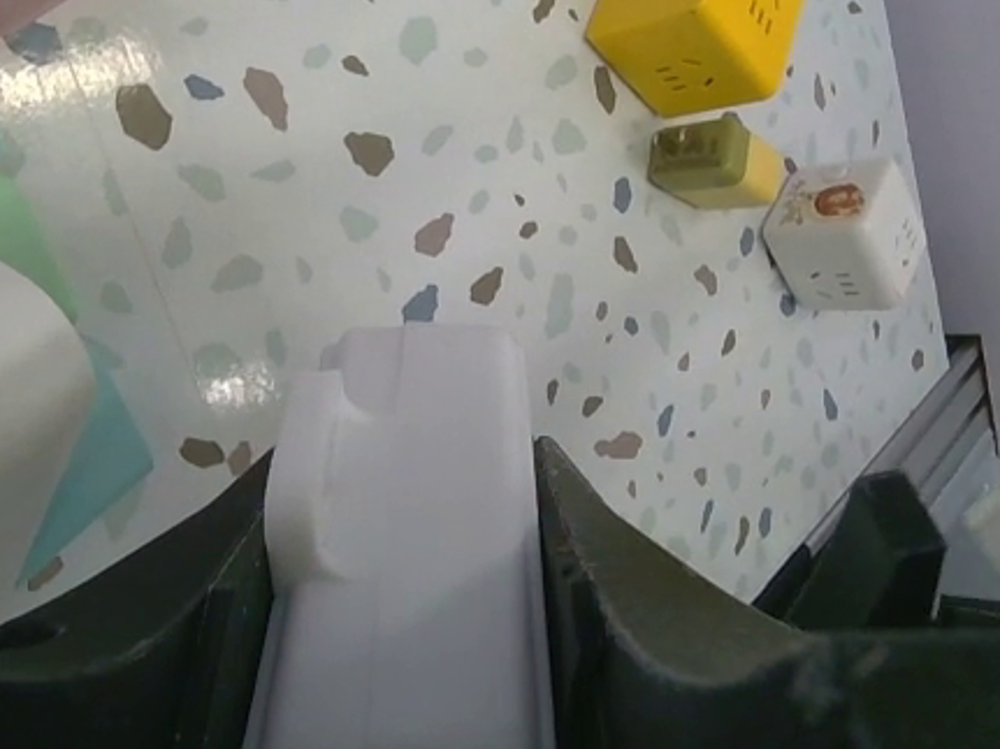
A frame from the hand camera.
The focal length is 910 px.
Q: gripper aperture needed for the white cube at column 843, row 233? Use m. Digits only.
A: 0.078
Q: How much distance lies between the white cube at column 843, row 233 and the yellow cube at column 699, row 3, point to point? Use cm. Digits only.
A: 15.4
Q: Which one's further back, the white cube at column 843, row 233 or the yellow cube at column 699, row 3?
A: white cube
